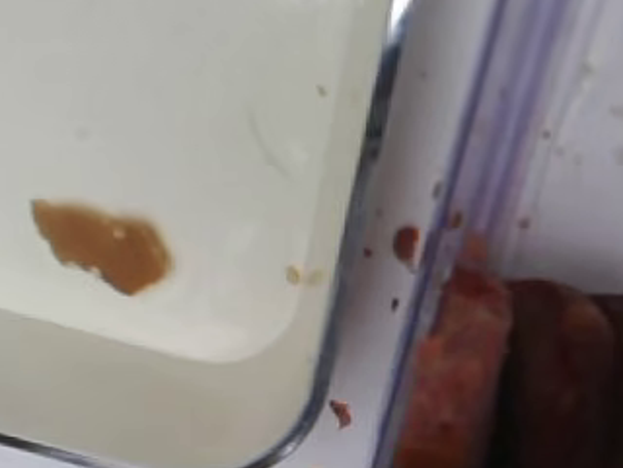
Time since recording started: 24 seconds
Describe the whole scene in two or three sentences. A blurry close-up view shows the corner of a cream tray with a dark rim, holding a flat brown piece and a few small crumbs. To its right is a white surface dotted with reddish bits, crossed by a see-through purplish edge. Rounded reddish-brown objects sit in the lower right corner.
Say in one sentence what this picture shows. A brown, irregular piece lies in a pale tray, with crumbs scattered on the white surface beside it and reddish-brown objects at the lower right.
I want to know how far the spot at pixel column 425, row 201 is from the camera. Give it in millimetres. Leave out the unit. 164
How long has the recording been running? 24 seconds
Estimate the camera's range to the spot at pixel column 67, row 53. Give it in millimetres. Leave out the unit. 166
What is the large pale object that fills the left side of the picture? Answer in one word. Tray
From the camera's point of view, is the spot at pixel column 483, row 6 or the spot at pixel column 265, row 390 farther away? spot at pixel column 265, row 390
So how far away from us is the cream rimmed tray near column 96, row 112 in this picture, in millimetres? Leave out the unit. 169
